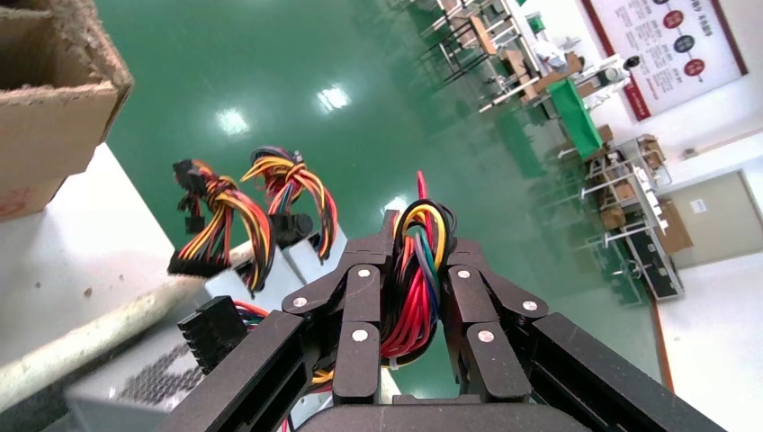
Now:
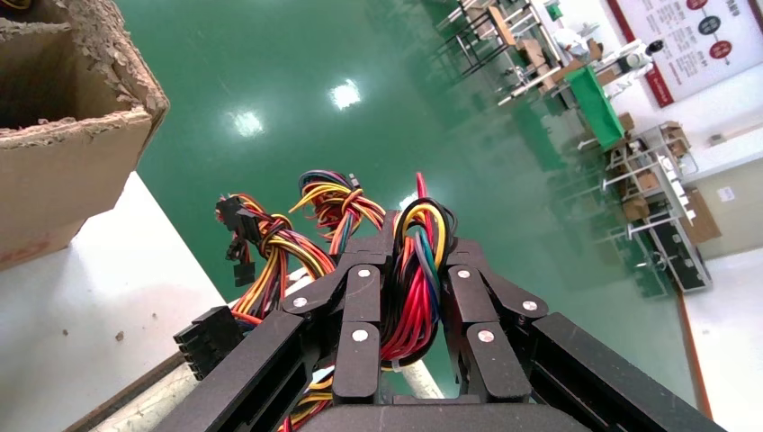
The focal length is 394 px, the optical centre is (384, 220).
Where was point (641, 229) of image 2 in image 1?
[617, 237]
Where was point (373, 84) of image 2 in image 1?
[357, 87]
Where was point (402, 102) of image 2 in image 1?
[384, 105]
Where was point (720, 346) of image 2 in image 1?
[690, 352]
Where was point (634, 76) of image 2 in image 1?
[613, 90]
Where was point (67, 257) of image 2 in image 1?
[43, 220]
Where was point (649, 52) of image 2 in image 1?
[626, 67]
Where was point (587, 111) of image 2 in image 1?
[567, 121]
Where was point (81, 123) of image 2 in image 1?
[57, 91]
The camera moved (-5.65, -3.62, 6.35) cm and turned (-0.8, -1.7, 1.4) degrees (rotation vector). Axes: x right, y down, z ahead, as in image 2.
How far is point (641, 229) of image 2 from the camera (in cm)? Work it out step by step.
Match in image 1: (617, 237)
Lens distortion: small
Corrected for the turn = (617, 237) rotated by (0.8, 1.7, -1.4) degrees = (633, 226)
Shift in x = 633 - 641 = -8 px, too small to triangulate
Depth by eye ~ 556.1 cm
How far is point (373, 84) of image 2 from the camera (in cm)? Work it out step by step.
Match in image 1: (357, 87)
Lens distortion: small
Corrected for the turn = (357, 87) rotated by (0.8, 1.7, -1.4) degrees = (365, 82)
Shift in x = 365 - 373 = -8 px, too small to triangulate
Depth by eye ~ 241.3 cm
